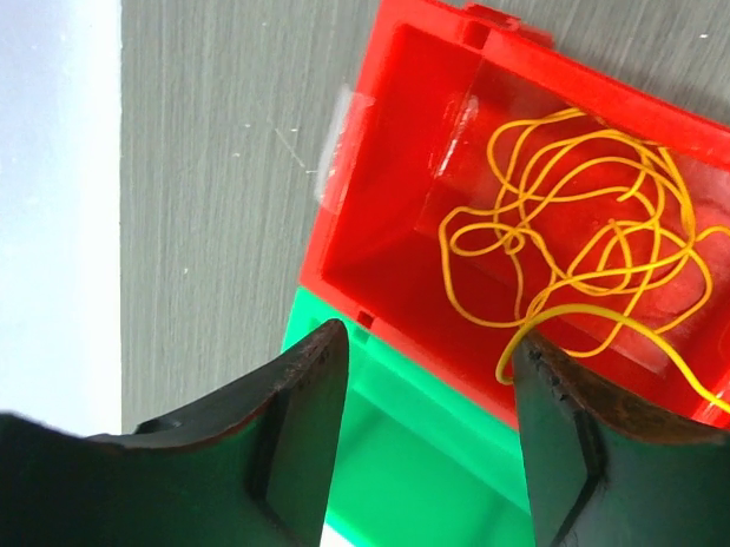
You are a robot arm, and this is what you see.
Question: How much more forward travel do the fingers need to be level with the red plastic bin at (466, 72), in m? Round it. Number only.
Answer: 0.12

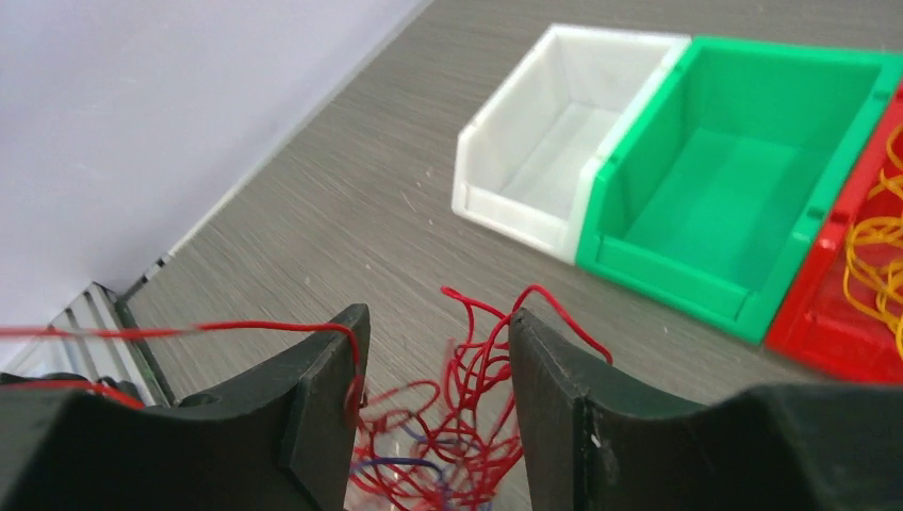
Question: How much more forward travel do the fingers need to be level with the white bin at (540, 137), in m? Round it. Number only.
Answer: 0.29

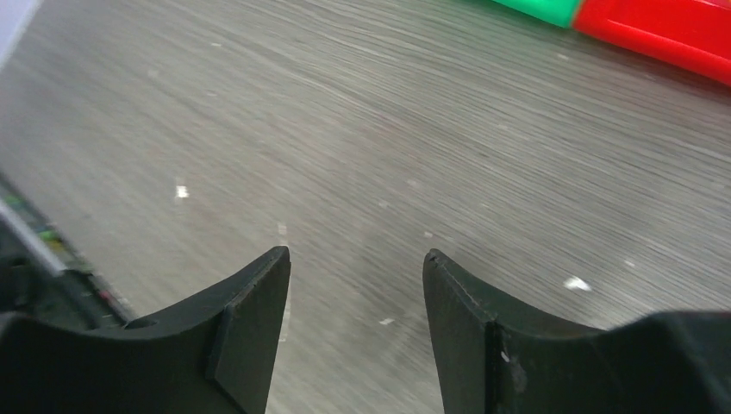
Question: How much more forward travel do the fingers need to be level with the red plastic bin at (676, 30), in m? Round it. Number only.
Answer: 0.09

